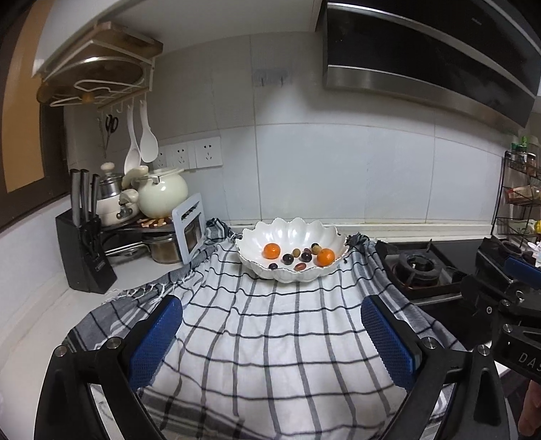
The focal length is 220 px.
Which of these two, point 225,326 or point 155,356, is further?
point 225,326

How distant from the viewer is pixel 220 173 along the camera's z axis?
0.66 m

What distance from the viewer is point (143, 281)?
51.0 centimetres

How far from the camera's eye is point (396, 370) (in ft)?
0.20

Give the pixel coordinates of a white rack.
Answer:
[189, 227]

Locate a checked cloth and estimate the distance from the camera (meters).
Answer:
(274, 331), 0.358 meters

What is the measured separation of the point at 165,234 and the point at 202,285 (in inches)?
6.98

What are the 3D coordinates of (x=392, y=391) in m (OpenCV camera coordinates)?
(0.177, 0.243, 0.210)

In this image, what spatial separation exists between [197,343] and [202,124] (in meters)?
0.58

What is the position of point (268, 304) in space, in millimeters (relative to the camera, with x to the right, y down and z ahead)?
(-4, 170, 424)

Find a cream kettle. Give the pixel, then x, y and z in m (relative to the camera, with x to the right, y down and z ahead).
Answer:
[163, 196], at (-0.286, -0.065, 0.539)

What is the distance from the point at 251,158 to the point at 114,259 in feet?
1.89

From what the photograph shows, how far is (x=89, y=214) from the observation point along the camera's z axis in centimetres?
41.2

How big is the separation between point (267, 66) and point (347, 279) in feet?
2.02

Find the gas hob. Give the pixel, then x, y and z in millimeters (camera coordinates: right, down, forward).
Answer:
(418, 268), at (349, 109, 428)

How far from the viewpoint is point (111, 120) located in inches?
19.97

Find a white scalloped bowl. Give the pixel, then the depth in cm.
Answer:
(292, 230), 66.3 cm

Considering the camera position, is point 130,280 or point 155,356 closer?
point 155,356

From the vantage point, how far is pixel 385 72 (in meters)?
0.41

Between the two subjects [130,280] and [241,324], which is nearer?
[241,324]

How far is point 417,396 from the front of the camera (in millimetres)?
38

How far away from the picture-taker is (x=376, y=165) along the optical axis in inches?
24.00

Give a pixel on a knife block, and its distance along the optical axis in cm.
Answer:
(85, 255), 40.3 cm
